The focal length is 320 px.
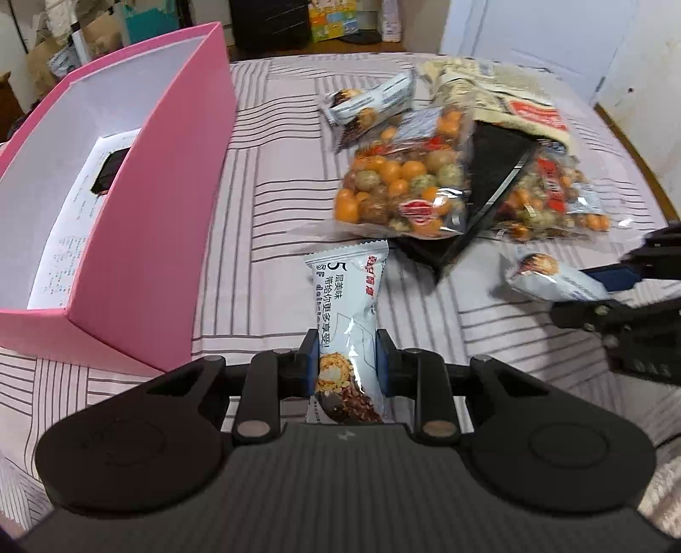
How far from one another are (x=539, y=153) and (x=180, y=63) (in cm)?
36.5

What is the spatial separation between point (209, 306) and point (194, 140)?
0.117 meters

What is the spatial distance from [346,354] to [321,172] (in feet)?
0.564

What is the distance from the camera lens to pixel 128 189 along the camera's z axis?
118 mm

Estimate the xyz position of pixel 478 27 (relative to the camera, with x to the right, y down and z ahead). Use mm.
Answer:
(531, -936, 910)

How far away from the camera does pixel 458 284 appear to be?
8.24 inches

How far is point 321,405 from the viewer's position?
126 millimetres

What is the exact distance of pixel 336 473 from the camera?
4.7cm

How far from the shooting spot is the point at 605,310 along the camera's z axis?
0.408ft

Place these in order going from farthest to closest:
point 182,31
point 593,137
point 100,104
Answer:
1. point 593,137
2. point 100,104
3. point 182,31

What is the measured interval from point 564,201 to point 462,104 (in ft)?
0.427

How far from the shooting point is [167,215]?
0.160m

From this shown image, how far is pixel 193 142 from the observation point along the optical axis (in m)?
0.192

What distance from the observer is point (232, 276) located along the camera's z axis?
0.693 ft

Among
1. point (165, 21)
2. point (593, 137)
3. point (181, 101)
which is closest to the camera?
point (181, 101)

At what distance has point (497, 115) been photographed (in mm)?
256

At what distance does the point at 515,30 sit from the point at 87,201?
4.820 feet

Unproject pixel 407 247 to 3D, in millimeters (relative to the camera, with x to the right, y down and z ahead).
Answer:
(40, -11, 199)

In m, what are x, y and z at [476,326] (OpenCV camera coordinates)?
(0.087, 0.041, 0.194)

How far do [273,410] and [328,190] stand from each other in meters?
0.204

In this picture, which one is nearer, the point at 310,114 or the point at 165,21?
the point at 310,114

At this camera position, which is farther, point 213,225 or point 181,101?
point 213,225
